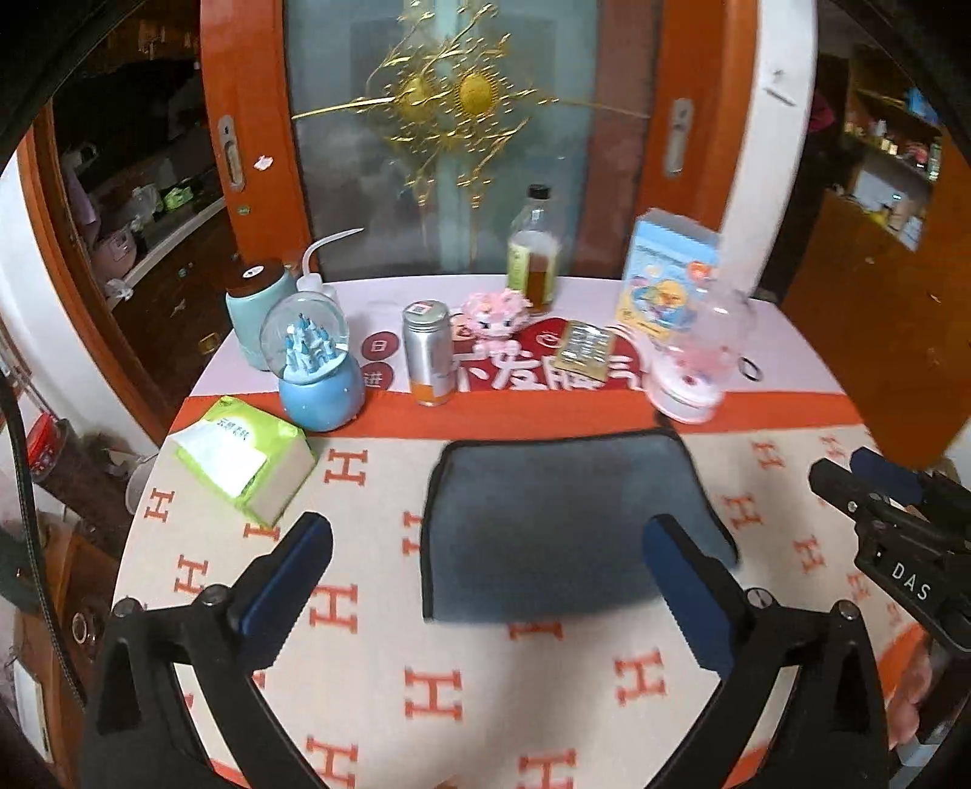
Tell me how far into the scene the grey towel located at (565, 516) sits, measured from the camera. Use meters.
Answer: 0.331
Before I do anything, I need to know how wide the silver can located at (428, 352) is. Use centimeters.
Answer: 5.1
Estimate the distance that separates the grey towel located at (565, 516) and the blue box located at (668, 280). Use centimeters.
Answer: 36.6
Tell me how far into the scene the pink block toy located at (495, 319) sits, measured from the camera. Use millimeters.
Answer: 456
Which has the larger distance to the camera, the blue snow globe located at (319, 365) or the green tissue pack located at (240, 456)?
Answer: blue snow globe
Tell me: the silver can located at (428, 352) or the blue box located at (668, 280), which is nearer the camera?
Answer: silver can
